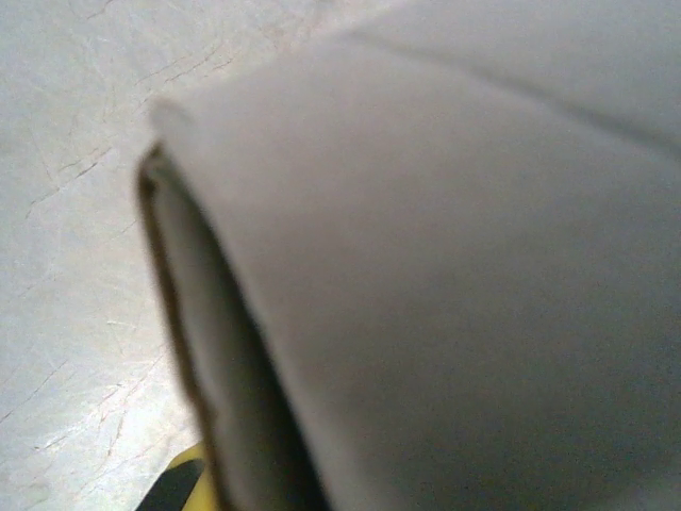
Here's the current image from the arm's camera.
Which is at less depth: the spot at pixel 121,397 or the spot at pixel 51,16? Tell me briefly.
the spot at pixel 51,16
How far is the spot at pixel 131,362 from the spot at pixel 25,474 (millimetres)? A rough figure will do. Answer in a sentence.
I get 58 mm.
How far is the spot at pixel 80,269 from where the picture was taken (millimetres)? A rough figure will do. Tell me briefly.
About 167 mm from the camera.
